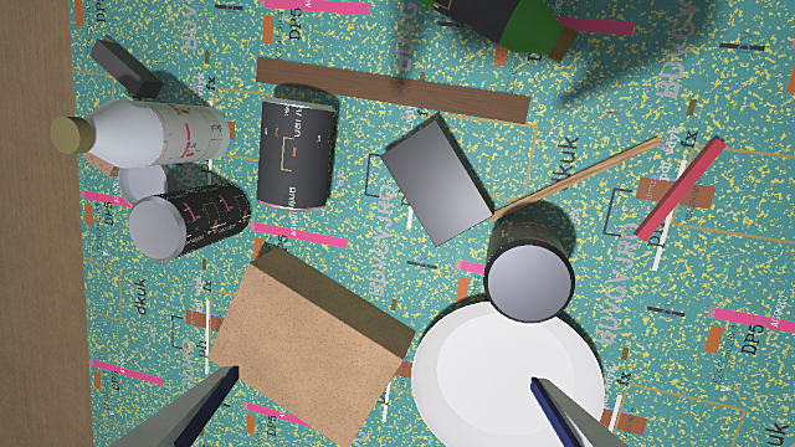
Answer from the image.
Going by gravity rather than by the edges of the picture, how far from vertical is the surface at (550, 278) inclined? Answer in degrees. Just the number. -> 90
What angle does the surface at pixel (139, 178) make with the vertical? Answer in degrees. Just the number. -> 90
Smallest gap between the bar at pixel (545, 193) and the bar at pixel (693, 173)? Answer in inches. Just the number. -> 1.4
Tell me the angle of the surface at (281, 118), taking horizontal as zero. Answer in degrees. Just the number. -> 1
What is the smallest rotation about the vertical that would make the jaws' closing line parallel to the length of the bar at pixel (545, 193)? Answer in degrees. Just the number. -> 31
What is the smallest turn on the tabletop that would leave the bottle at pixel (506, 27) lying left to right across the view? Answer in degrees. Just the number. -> 29
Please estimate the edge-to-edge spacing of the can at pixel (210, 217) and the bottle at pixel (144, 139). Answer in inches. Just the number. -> 1.1
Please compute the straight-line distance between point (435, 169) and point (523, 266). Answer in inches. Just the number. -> 5.4
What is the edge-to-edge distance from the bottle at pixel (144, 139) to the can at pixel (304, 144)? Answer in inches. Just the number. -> 2.6
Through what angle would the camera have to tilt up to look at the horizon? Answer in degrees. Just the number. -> 72
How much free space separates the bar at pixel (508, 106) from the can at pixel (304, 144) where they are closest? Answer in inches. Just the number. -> 0.5
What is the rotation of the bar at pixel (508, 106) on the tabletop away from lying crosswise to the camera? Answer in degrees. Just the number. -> 9
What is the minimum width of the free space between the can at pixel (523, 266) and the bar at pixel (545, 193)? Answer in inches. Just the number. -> 0.2
